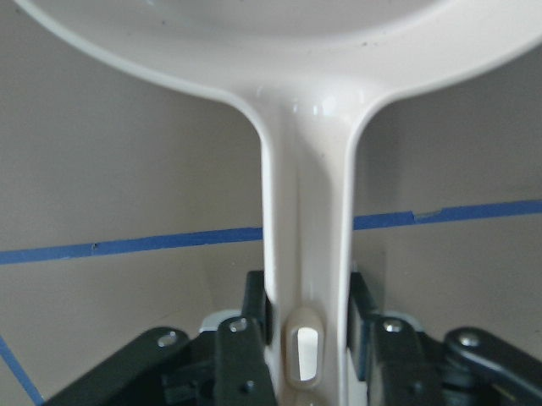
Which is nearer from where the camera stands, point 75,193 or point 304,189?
point 304,189

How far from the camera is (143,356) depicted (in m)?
0.093

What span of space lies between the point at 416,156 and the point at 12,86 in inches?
7.74

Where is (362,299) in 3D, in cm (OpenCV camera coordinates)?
(2.9, 3.2, 12.9)

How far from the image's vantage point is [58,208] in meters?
0.211

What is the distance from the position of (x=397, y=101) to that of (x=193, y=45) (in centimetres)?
9.6

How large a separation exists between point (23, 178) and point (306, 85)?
0.157m

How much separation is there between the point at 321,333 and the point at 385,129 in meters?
0.103

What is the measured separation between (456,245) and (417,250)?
2.2 cm

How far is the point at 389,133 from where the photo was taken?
0.627 ft

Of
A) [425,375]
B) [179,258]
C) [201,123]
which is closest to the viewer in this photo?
[425,375]

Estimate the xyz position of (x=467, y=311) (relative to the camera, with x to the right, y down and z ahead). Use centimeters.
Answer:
(11.9, 6.8, 24.2)

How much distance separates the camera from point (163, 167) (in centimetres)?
20.0

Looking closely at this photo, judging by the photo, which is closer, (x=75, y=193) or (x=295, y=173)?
(x=295, y=173)

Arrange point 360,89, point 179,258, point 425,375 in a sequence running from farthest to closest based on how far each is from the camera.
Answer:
point 179,258 → point 360,89 → point 425,375

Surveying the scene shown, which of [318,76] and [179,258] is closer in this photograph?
[318,76]

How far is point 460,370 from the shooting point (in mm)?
95

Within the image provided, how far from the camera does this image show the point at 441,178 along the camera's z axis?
20.2cm

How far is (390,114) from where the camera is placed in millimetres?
187

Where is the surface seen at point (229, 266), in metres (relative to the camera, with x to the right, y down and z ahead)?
(-0.026, 0.038, 0.228)

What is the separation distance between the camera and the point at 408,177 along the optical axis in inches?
7.94

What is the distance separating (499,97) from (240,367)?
172mm

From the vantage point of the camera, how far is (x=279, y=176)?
14.4cm
